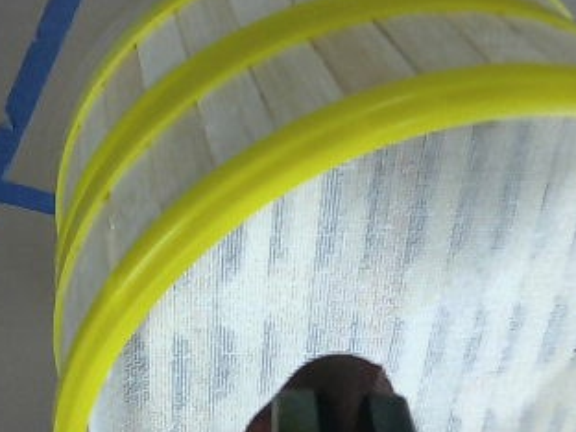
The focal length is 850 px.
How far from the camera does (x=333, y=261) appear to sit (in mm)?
256

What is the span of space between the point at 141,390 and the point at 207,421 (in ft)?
0.106

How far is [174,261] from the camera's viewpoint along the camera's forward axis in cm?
19.7

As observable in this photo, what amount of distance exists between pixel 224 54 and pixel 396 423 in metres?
0.122

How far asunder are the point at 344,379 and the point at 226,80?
3.59 inches

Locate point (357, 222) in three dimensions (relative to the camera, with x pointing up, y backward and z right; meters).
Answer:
(-0.002, -0.250, 0.020)

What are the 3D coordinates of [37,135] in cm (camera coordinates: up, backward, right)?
(2.9, -30.6, -9.0)

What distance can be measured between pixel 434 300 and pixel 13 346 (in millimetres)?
187

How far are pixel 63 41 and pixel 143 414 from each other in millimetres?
126

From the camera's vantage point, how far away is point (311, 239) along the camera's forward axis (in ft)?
0.818

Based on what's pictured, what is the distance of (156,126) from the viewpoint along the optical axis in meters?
0.232

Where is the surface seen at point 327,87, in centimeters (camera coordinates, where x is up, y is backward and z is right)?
(3.1, -20.3, 1.0)

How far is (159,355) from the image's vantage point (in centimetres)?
25.4

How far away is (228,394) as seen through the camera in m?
0.276

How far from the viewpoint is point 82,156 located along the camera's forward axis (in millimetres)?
274

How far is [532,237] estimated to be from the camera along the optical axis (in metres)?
0.266

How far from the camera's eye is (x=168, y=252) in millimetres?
197

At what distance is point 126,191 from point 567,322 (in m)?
0.159
